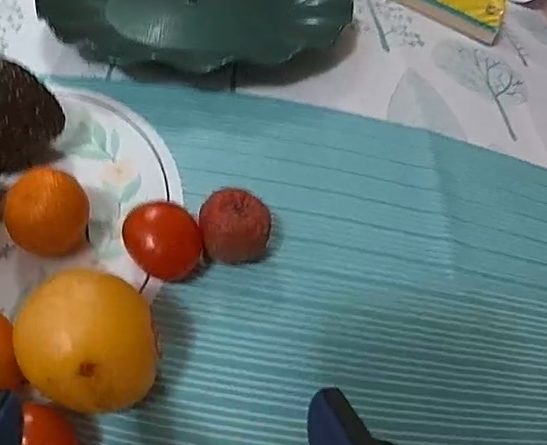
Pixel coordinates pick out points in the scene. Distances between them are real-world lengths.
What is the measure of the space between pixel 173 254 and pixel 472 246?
0.165m

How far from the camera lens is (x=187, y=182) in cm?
23.7

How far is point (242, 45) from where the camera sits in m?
0.308

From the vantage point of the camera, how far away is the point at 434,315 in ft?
0.710

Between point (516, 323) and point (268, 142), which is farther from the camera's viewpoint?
point (268, 142)

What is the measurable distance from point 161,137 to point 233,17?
134 mm

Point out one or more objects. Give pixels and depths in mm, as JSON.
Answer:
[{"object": "dull red fruit", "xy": [233, 225], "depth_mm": 195}, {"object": "tomato", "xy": [47, 439], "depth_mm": 134}, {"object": "big yellow orange", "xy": [85, 338], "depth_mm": 136}, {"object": "empty green dish", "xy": [309, 27], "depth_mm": 323}]

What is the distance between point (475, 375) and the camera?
0.662 ft

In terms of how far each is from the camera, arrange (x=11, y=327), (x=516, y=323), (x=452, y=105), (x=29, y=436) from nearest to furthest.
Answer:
(x=29, y=436) < (x=11, y=327) < (x=516, y=323) < (x=452, y=105)

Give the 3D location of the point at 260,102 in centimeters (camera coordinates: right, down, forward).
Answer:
(-0.6, -7.4, 28.3)

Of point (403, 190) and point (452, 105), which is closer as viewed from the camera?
point (403, 190)

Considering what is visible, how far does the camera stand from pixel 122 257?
0.206m

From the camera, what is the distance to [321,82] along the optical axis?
1.000ft

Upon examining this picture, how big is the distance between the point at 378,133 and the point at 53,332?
22.2 centimetres

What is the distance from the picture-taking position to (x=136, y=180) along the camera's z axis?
23.3cm

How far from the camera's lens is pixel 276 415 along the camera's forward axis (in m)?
0.177

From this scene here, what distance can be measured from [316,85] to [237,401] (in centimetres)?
20.9

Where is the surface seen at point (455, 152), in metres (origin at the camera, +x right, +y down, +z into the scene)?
(0.121, -0.047, 0.288)
